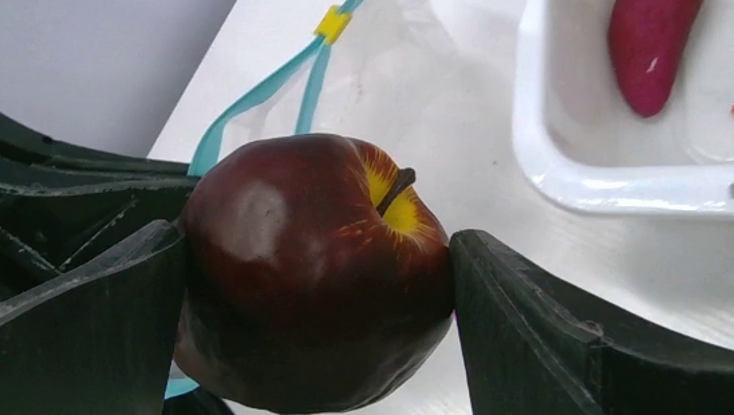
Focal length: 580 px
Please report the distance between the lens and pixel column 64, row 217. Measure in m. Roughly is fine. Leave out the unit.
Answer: 0.25
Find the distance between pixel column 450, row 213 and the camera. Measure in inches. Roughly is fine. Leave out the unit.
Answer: 18
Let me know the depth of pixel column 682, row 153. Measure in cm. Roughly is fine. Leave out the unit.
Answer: 38
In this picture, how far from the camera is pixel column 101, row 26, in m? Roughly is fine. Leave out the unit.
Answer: 0.63
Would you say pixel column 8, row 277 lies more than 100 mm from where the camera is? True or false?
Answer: True
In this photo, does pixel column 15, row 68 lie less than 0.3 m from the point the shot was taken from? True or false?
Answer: False
